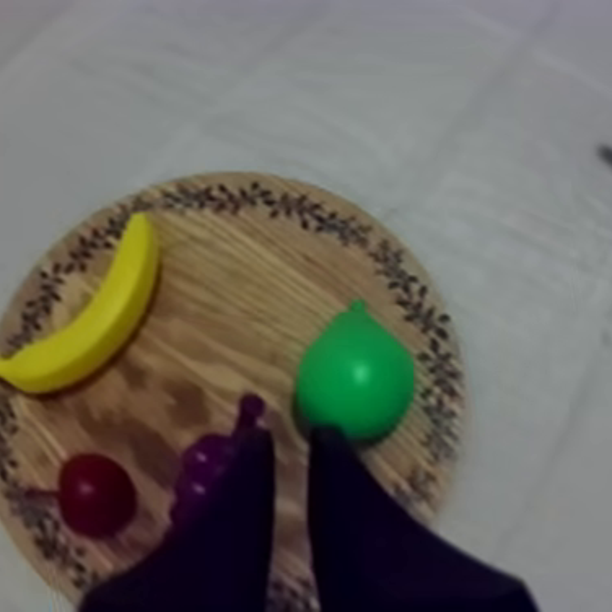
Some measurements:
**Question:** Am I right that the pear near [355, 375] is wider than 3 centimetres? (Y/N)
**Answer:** Y.

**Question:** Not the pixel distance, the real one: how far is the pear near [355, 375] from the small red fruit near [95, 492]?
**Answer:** 16.5 centimetres.

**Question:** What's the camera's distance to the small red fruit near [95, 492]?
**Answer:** 34.6 centimetres.

